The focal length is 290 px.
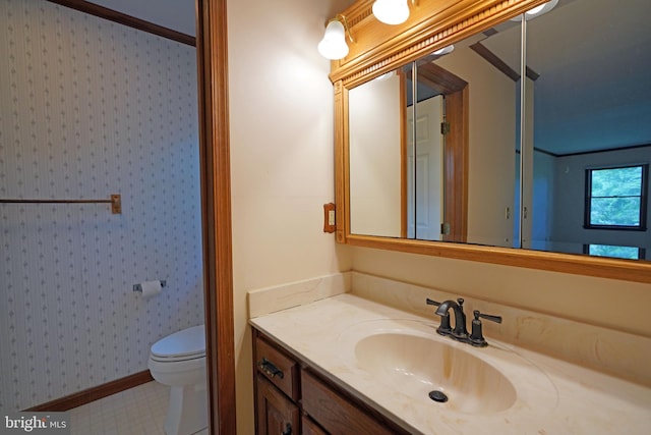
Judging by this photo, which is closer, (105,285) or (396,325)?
(396,325)

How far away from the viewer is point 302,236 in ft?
4.03

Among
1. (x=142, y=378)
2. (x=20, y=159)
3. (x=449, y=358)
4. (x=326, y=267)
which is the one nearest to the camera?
(x=449, y=358)

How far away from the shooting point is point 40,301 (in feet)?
5.28

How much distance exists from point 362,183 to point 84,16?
1949 millimetres

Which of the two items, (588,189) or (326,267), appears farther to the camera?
(326,267)

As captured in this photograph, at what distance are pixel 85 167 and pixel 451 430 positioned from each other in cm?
218

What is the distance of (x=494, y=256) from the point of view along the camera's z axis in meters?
0.84

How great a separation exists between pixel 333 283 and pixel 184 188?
56.8 inches

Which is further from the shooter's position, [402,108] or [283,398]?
[402,108]

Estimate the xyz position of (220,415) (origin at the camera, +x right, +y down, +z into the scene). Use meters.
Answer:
(-0.38, 0.71, 1.03)

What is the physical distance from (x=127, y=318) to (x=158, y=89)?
5.10 ft

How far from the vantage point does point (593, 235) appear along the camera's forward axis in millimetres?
718

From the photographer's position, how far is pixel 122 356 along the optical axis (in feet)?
6.17

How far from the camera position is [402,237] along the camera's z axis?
1120mm

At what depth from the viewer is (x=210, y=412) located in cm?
107

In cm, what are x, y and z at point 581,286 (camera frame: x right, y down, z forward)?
(69, 19, 78)

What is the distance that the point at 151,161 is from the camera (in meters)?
1.97

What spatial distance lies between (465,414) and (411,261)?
638 mm

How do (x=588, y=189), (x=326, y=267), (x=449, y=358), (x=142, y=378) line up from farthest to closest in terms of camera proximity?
(x=142, y=378)
(x=326, y=267)
(x=449, y=358)
(x=588, y=189)

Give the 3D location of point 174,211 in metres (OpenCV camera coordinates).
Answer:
(-1.10, -0.04, 2.08)

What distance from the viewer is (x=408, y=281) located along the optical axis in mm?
1182

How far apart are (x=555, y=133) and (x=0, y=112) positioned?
246 centimetres
